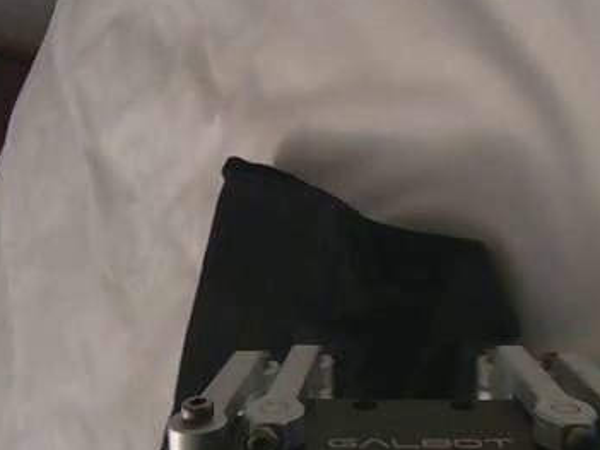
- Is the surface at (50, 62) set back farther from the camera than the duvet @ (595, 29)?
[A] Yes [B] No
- A
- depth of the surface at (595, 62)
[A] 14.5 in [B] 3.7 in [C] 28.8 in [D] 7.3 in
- D
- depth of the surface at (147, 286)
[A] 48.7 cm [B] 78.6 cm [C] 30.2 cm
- A
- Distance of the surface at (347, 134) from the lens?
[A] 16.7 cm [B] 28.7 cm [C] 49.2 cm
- B
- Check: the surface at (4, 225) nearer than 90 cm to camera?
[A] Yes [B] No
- B
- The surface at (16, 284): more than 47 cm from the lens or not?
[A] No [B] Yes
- B
